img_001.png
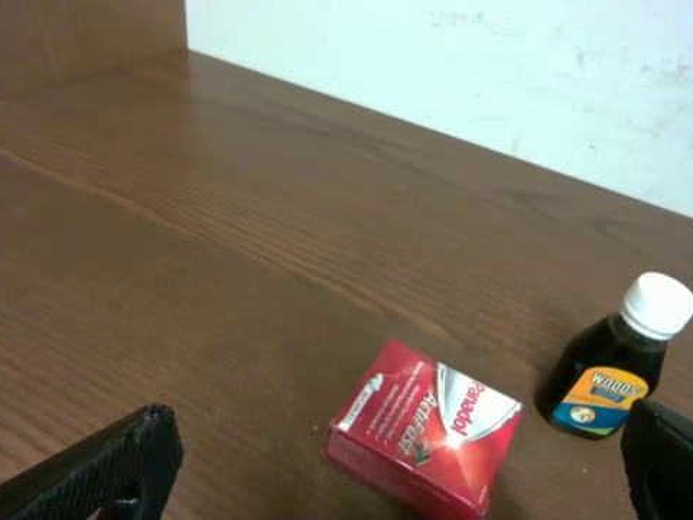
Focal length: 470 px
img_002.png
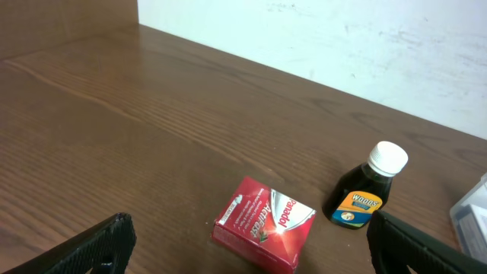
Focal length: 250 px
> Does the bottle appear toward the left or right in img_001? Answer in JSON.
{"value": "right"}
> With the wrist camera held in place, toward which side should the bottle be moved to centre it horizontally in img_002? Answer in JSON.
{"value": "left"}
